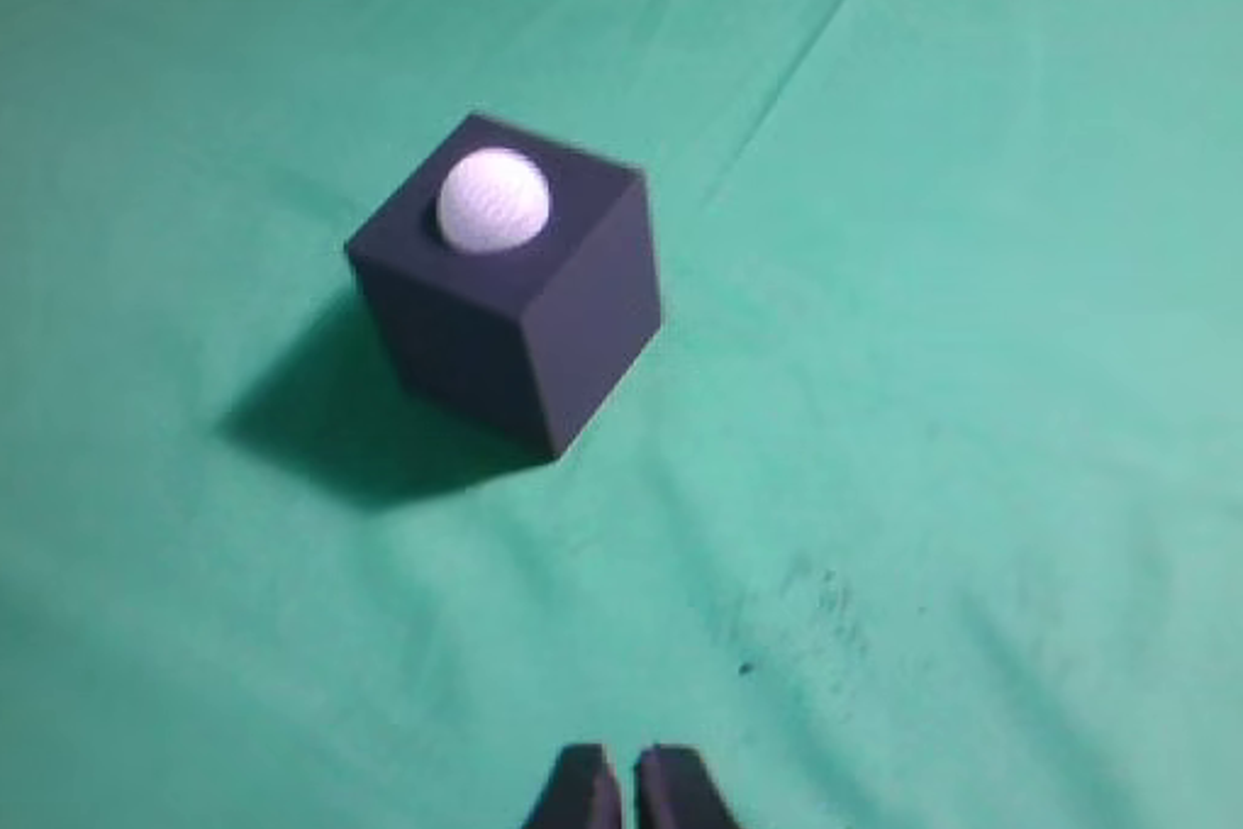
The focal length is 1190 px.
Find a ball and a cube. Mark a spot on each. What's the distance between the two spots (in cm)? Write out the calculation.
Ball: pixel (495, 203), depth ~ 41.6 cm
Cube: pixel (515, 271), depth ~ 41.6 cm
Difference in the image plane ~ 2.4 cm
Depth difference = 41.6 - 41.6 = 0.0 cm
Straight-line distance = sqrt(difference in the image plane**2 + depth difference**2) = sqrt(2.4**2 + 0.0**2) = 2.4 cm
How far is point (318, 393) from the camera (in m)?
0.513
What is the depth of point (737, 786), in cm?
39.4
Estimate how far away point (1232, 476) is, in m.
0.433
